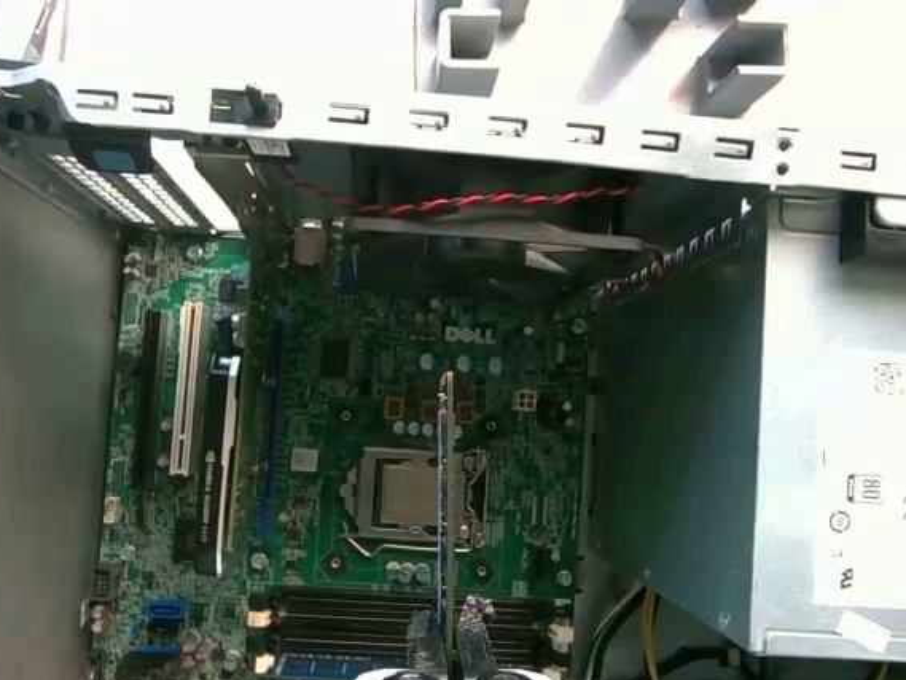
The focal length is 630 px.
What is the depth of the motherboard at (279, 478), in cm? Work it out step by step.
Actual size ≈ 24.2 cm
Edge pixels: (107, 470), (578, 492)
Apparent size = √((578 − 107)² + (492 − 470)²) = 472 px
Depth = focal length × actual size / apparent size = 630 × 24.2 / 472 = 32.3 cm
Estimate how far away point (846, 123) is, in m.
0.357
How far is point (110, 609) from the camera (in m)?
0.313
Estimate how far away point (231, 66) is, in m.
0.345
